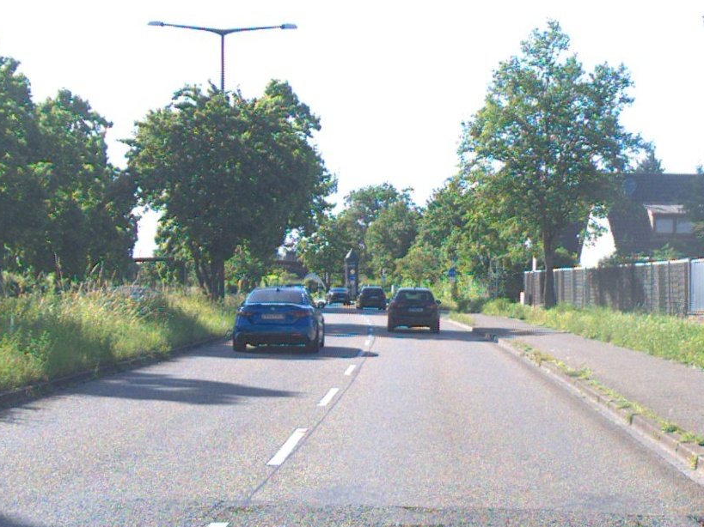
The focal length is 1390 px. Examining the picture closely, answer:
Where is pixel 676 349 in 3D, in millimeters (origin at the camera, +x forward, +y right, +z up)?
(27105, 6435, -1625)

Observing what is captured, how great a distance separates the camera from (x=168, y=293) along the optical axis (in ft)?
120

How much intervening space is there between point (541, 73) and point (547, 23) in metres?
2.01

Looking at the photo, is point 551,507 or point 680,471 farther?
point 680,471

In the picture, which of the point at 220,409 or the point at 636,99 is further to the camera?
the point at 636,99

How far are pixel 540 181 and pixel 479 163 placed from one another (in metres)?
5.80

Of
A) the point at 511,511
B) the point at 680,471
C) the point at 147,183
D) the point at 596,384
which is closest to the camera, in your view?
the point at 511,511

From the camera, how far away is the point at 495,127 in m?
56.1

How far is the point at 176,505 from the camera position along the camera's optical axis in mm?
9946

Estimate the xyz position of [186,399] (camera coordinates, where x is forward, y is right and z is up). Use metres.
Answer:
(18.91, -2.22, -1.75)

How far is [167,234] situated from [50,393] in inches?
1278

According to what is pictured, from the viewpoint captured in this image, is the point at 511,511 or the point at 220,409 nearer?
the point at 511,511

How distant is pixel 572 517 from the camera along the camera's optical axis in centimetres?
957

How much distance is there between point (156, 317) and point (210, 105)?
16938mm

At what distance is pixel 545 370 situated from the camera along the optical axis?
2705 centimetres

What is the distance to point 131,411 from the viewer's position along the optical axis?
1700 cm

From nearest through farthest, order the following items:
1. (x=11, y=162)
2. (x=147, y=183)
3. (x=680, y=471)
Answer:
(x=680, y=471)
(x=147, y=183)
(x=11, y=162)

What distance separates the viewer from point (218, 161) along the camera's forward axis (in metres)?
49.9

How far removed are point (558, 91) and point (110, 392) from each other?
41.2 meters

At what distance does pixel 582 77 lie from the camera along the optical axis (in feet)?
196

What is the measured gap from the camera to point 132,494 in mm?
10394

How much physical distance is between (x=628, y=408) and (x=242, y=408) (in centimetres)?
484

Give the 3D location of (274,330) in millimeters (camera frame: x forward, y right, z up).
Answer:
(29923, -1641, -1369)
